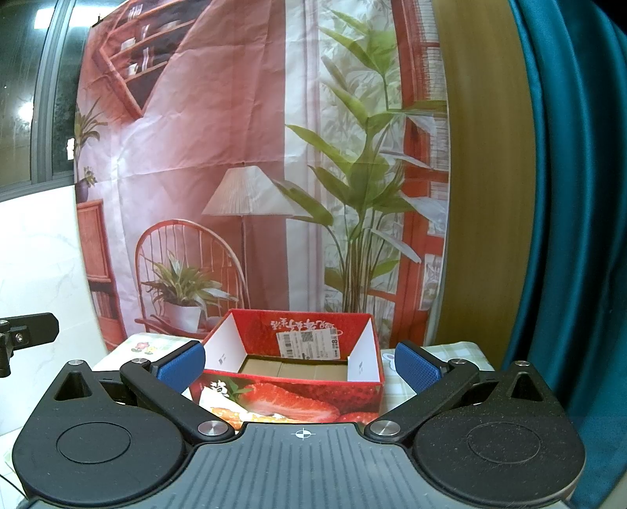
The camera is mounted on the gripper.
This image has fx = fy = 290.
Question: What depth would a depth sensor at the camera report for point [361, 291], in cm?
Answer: about 75.2 cm

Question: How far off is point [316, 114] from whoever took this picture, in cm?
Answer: about 61.8 cm

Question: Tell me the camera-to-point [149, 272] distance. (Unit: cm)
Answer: about 84.8 cm

